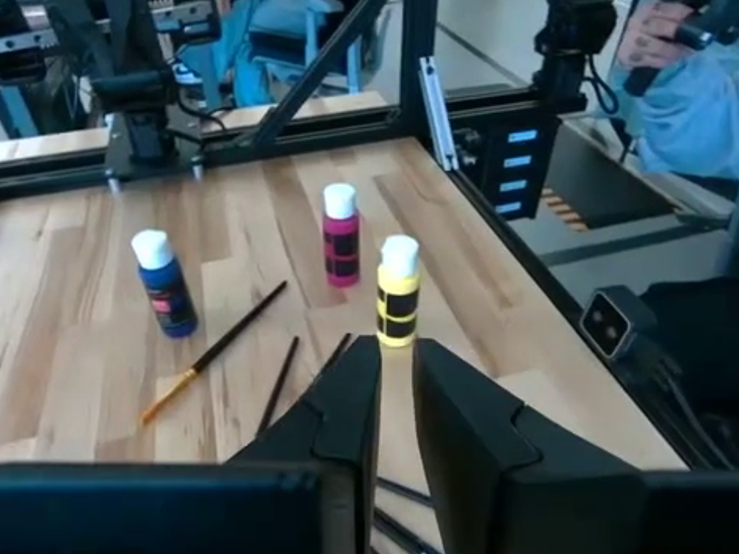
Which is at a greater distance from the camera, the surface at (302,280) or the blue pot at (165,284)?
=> The surface at (302,280) is deeper.
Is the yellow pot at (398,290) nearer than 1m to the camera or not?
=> yes
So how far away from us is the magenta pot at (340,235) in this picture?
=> I'd estimate 0.45m.
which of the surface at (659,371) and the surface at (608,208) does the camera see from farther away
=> The surface at (608,208) lies farther out.
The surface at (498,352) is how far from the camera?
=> 0.43m from the camera.
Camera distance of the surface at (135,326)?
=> Depth: 0.46m.
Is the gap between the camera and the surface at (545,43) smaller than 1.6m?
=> yes
